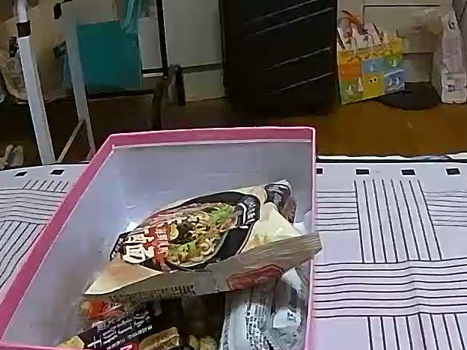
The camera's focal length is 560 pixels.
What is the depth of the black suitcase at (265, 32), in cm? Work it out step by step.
Physical size ≈ 34.8 cm
Edges: (221, 35), (336, 29)
Size in pixels = √((336 - 221)² + (35 - 29)²) = 115 px
Depth = focal length · physical size / size in pixels = 560 · 34.8 / 115 = 169.5 cm
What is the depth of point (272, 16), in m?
1.562
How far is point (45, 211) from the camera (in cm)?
58.6
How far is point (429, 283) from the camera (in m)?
0.485
